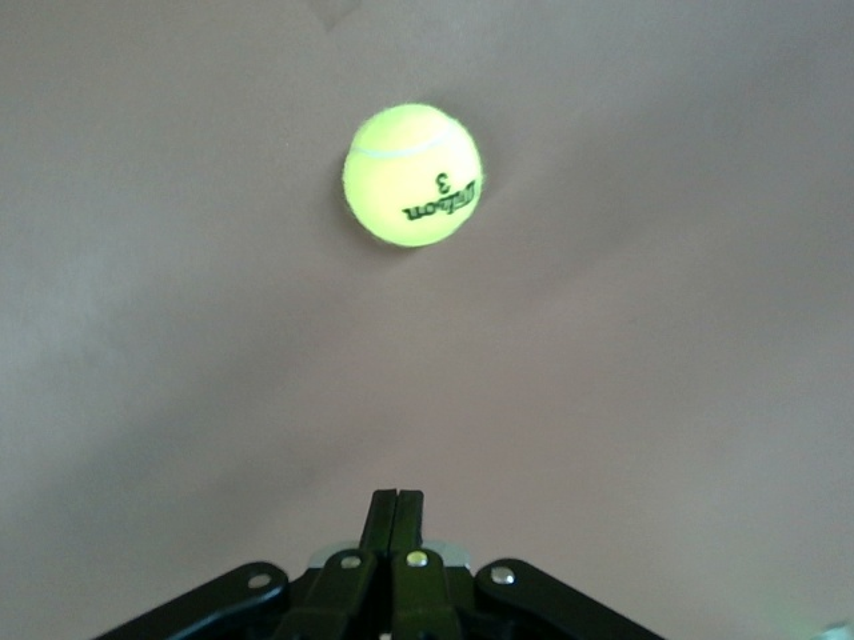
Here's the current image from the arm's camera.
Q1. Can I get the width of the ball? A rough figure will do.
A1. 66 mm

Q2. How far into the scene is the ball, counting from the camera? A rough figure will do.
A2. 232 mm

